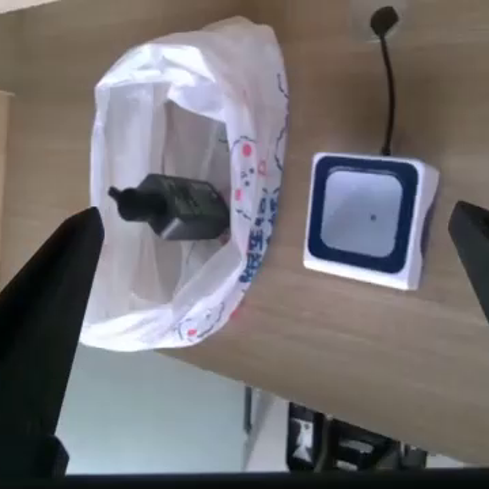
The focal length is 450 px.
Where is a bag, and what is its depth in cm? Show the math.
Pixel: (190, 93)
Edge pixels: (178, 346), (194, 31)
Size in the image = sqrt((194 - 178)**2 + (346 - 31)**2) = 315 px
Real size ~ 31.1 cm
Distance from the camera = focal length * real size / size in the image = 450 * 31.1 / 315 = 44.4 cm
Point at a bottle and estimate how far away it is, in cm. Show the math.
Pixel: (175, 203)
Edge pixels: (169, 177), (169, 239)
Size in the image = 239 - 177 = 62 px
Real size ~ 6.3 cm
Distance from the camera = focal length * real size / size in the image = 450 * 6.3 / 62 = 45.7 cm
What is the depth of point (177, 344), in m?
0.469
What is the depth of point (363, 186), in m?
0.361
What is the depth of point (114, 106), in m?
0.478
